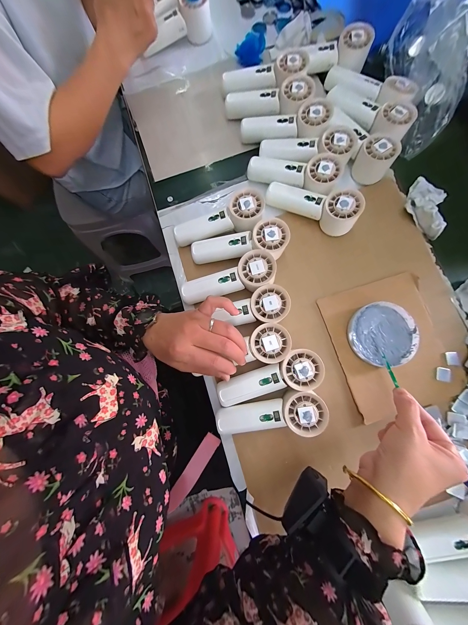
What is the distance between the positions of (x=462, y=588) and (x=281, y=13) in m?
1.032

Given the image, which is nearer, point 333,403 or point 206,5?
point 333,403

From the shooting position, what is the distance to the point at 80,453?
6.72 inches

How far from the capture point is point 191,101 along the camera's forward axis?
44.8 cm

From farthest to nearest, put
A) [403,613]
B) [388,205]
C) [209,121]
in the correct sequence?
[209,121] > [388,205] > [403,613]

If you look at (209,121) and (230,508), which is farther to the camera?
(230,508)

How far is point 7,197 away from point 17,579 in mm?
1728

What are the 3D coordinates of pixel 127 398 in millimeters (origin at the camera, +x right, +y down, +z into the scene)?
(-116, 93, 230)

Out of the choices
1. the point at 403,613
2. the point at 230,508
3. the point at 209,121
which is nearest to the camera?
the point at 403,613

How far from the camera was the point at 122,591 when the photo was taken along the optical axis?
0.504ft

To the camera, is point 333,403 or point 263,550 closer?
point 263,550

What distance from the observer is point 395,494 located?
8.17 inches

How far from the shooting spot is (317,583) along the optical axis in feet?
0.677

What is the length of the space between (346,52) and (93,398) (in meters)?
0.678

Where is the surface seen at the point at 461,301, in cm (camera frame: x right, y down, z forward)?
(39.2, -1.8, 36.5)

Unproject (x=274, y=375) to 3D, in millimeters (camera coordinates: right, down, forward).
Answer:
(59, 93, 311)

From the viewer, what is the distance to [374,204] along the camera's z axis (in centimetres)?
38.1

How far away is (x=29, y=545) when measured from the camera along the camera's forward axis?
13.4 cm

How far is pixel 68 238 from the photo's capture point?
1.442 m

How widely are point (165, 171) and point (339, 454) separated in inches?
23.00

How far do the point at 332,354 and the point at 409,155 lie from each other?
404mm

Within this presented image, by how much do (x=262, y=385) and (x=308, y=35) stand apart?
653 millimetres

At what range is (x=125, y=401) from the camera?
0.229 m
